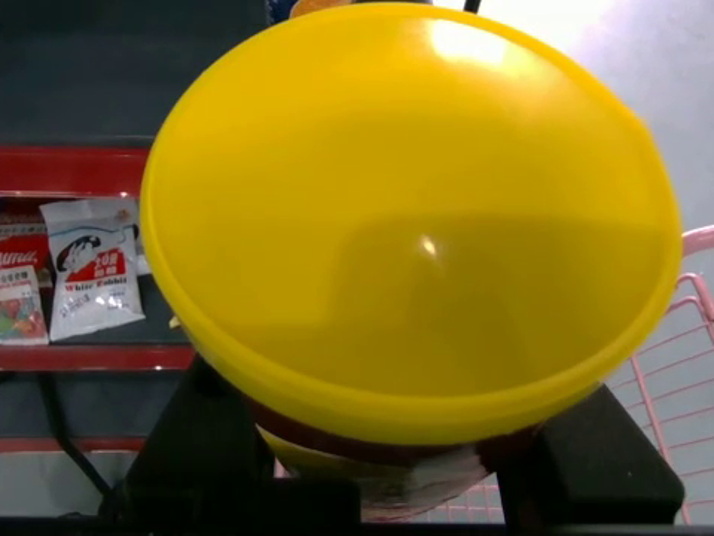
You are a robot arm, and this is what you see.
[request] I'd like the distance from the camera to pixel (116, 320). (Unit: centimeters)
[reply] 68.9 cm.
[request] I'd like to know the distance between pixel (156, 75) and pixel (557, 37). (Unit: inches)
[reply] 82.2 in.
